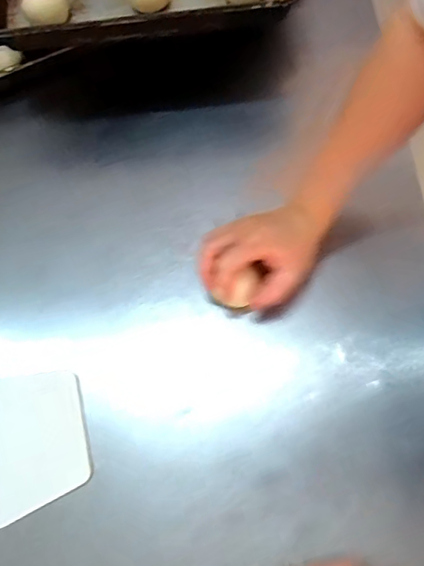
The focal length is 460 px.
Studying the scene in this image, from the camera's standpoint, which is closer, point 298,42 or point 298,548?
point 298,548

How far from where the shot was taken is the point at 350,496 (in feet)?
1.438

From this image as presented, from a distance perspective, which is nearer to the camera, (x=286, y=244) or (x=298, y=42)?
(x=286, y=244)

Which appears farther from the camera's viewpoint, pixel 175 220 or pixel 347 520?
pixel 175 220

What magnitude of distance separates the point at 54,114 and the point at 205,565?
0.679 metres

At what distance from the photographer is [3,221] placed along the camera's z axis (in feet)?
2.016

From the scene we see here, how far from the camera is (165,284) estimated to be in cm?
54.0

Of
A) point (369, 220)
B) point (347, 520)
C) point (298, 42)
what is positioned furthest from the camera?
point (298, 42)

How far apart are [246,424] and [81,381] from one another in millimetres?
181

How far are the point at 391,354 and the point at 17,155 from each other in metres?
0.549

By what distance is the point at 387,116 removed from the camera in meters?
0.405

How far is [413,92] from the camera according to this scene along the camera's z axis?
1.273ft

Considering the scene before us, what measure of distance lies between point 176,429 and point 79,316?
0.170 metres

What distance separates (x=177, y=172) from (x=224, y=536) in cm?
41.7

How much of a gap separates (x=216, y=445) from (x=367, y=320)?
0.217 metres

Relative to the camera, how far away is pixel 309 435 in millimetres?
469

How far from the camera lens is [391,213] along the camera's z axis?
1.799ft

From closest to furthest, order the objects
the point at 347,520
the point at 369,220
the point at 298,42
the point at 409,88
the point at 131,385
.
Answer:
the point at 409,88 → the point at 347,520 → the point at 131,385 → the point at 369,220 → the point at 298,42

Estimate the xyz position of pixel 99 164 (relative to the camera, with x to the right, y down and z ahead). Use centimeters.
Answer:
(-15.2, -16.2, 61.5)

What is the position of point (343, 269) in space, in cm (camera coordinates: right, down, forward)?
(15.8, -1.7, 54.6)

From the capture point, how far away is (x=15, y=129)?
0.661m

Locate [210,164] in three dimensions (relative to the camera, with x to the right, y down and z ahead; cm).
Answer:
(-0.2, -16.3, 61.4)

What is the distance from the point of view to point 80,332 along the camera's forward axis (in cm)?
53.3
